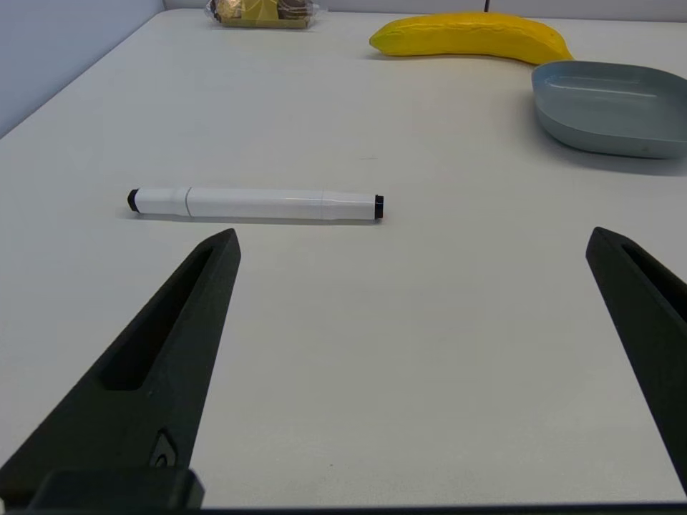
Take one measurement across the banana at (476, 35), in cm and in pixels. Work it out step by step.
Physical size ≈ 18.0 cm
Edge pixels: (378, 30), (564, 41)
Size in pixels = √((564 - 378)² + (41 - 30)²) = 186 px
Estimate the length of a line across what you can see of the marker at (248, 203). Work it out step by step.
Physical size ≈ 15.6 cm
Edge pixels: (127, 201), (383, 206)
Size in pixels = √((383 - 127)² + (206 - 201)²) = 256 px
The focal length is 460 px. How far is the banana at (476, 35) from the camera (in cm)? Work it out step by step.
Depth = focal length × physical size / size in pixels = 460 × 18.0 / 186 = 44.5 cm
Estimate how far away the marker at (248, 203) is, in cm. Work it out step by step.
Depth = focal length × physical size / size in pixels = 460 × 15.6 / 256 = 28.0 cm
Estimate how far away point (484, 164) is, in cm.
33.2
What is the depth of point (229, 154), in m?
0.339
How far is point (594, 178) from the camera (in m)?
0.321
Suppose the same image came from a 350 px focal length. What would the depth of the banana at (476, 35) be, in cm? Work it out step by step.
Depth = focal length × physical size / size in pixels = 350 × 18.0 / 186 = 33.9 cm
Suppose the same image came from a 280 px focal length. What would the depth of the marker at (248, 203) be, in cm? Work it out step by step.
Depth = focal length × physical size / size in pixels = 280 × 15.6 / 256 = 17.1 cm
